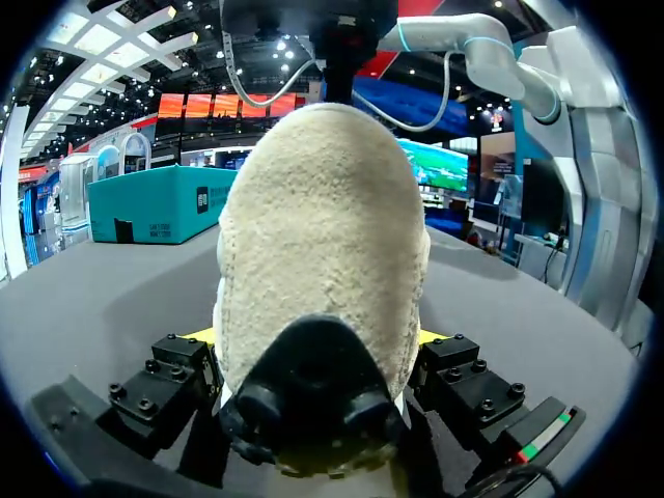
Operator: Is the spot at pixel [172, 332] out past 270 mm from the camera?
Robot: no
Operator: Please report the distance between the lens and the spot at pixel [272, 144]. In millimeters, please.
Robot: 64
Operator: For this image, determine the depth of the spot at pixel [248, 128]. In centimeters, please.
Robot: 447.0
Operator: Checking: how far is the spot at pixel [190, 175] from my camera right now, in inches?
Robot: 13.5
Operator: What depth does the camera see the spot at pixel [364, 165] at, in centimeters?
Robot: 6.4
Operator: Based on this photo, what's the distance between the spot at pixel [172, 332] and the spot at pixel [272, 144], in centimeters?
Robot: 15.1
